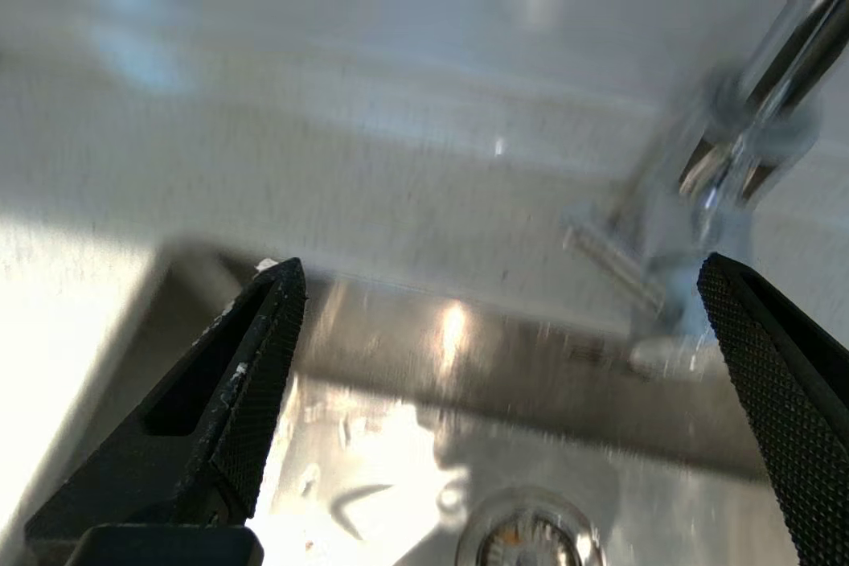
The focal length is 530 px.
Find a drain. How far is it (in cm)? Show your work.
Pixel: (529, 535)
Edge pixels: (465, 529), (593, 530)
Span in pixels = sqrt((593 - 465)**2 + (530 - 529)**2) = 128 px
Actual span ~ 11.2 cm
Distance from the camera = focal length * actual span / span in pixels = 530 * 11.2 / 128 = 46.4 cm
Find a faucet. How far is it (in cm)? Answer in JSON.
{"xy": [740, 135], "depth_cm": 20.0}
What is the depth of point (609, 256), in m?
0.257
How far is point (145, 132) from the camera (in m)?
0.341
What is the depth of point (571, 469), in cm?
46.8
